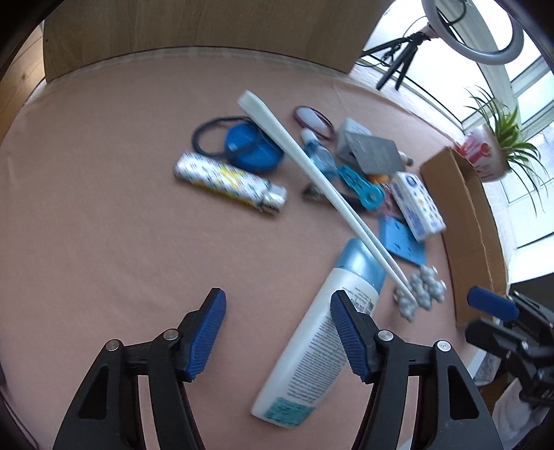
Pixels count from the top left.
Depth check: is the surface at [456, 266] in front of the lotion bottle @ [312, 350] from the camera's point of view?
Nope.

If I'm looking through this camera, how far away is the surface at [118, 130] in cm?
Maybe 12.9 cm.

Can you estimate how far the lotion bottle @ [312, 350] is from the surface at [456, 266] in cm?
roughly 24.1 cm

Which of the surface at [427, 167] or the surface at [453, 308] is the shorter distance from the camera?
The nearer one is the surface at [453, 308].

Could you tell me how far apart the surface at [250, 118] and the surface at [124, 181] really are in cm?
That's roughly 10.5 cm.

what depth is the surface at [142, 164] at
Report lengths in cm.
Estimated at 12.9 cm.

